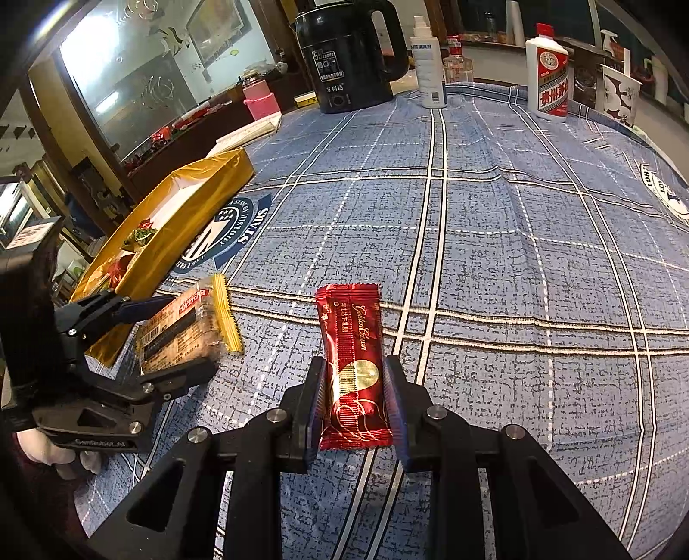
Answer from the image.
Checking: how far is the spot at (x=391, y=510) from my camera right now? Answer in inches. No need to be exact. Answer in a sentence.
From the viewpoint of this photo, the spot at (x=391, y=510) is 3 inches away.
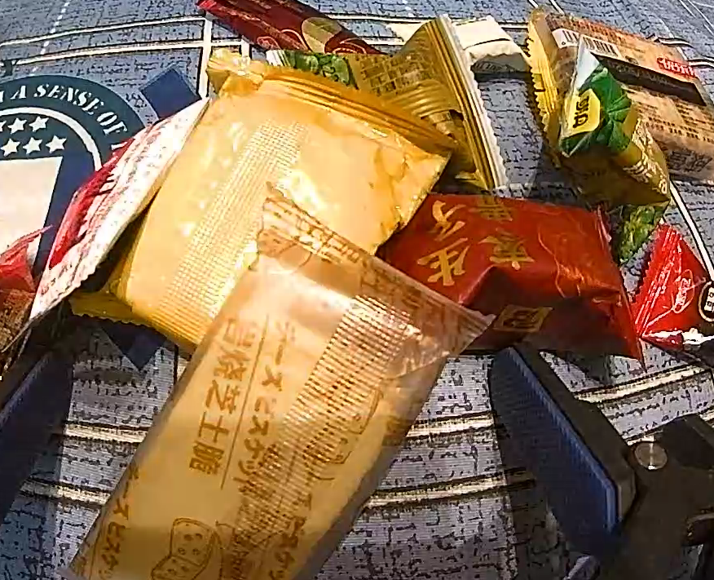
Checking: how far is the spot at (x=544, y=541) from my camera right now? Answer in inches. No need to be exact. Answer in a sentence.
From the viewpoint of this photo, the spot at (x=544, y=541) is 4 inches away.
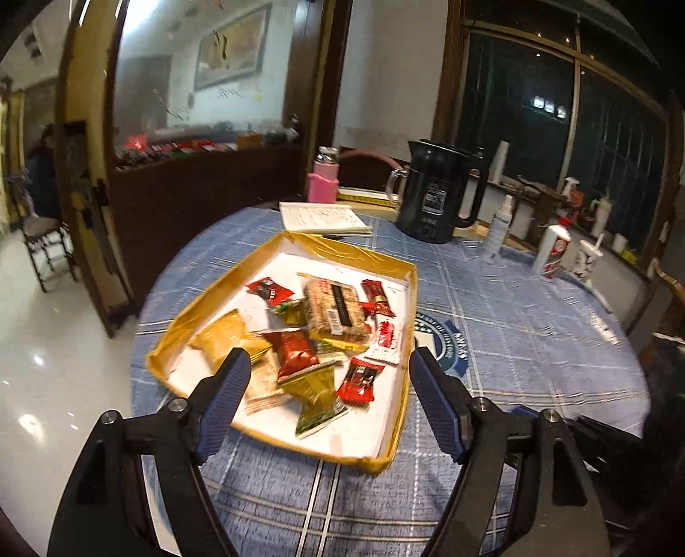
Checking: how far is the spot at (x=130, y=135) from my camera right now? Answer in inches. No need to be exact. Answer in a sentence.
From the viewpoint of this photo, the spot at (x=130, y=135) is 33 inches away.
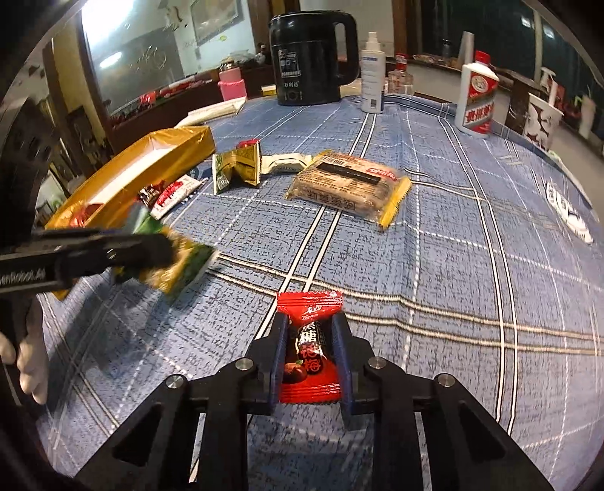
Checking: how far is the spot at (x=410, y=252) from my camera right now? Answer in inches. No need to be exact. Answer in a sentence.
From the viewpoint of this photo, the spot at (x=410, y=252) is 6 inches away.
